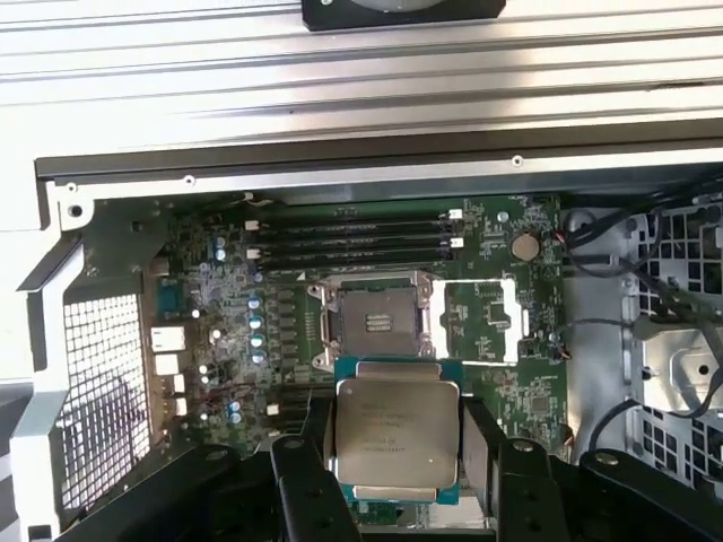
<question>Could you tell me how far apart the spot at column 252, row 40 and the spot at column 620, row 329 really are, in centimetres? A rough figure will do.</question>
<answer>38</answer>
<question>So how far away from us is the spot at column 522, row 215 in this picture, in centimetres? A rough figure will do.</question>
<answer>34</answer>
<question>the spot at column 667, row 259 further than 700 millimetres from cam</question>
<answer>no</answer>
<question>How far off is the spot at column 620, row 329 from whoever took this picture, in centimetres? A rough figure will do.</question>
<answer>36</answer>
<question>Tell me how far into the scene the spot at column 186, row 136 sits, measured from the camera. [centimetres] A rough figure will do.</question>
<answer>36</answer>
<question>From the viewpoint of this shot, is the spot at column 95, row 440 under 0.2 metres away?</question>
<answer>no</answer>
